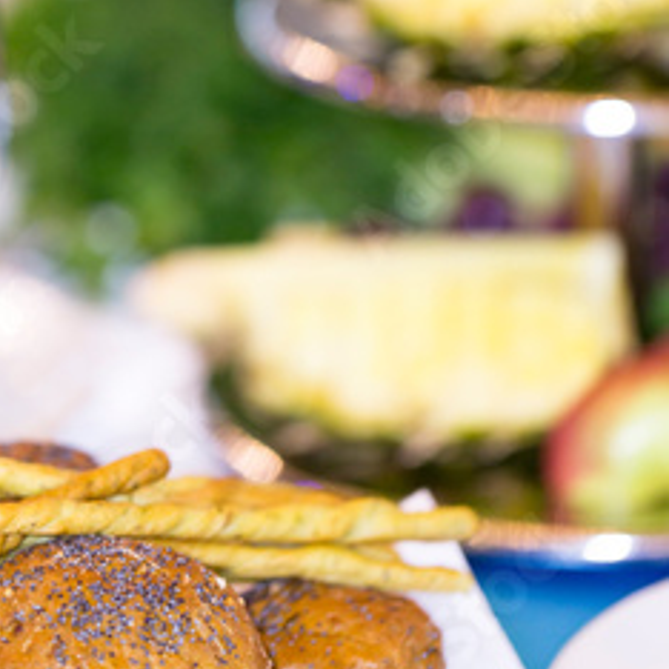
Depth reading at the pineapple slice seen at (407, 327) in centimeters? A rough figure will do.
Answer: Depth: 97 centimetres.
What's the distance to the breadstick seen at (230, 524) from the camera position in centimeters? A rough figure will do.
Answer: Approximately 70 centimetres.
